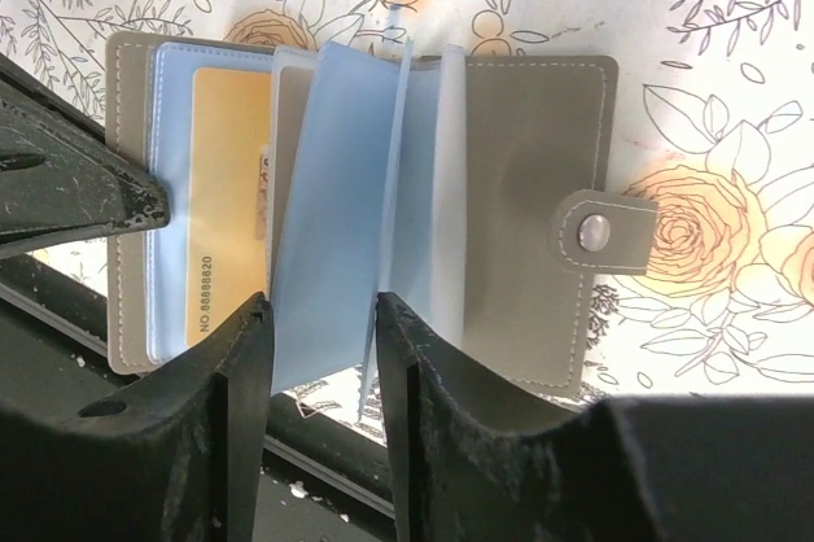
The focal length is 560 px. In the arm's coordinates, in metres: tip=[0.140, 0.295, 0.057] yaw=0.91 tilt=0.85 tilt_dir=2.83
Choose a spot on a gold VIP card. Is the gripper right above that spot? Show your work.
Gold VIP card: pixel (228, 165)
Where the gripper would land: (330, 303)
Gap right in the image ≈ -0.036 m
Gap up in the image ≈ 0.038 m
Image right, in the arm's axes = (cos(yaw), sin(yaw)) = (cos(0.91), sin(0.91)) = (0.614, 0.790)
Image up, in the arm's axes = (-sin(yaw), cos(yaw)) = (-0.790, 0.614)
Move = gap right × image right + gap up × image up = -0.036 × (0.614, 0.790) + 0.038 × (-0.790, 0.614) = (-0.052, -0.005) m
Target = tip + move = (0.140, 0.295) + (-0.052, -0.005) = (0.088, 0.290) m
Length of the move = √((-0.052)² + (-0.005)²) = 0.052 m
Lined up (within 0.02 m)? 0.052 ≥ 0.02, so no
